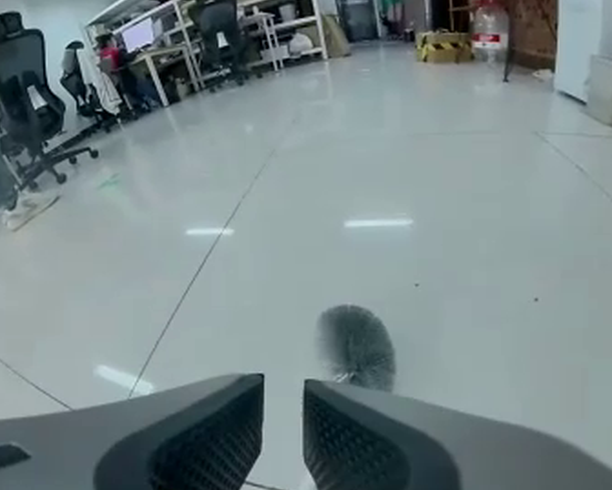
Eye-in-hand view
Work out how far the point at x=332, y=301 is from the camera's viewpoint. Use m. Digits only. 0.36
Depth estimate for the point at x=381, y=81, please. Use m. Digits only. 1.51
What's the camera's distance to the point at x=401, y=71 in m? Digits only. 1.71
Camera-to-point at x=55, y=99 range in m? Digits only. 1.25
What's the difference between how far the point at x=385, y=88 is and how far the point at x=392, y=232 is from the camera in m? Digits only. 0.88
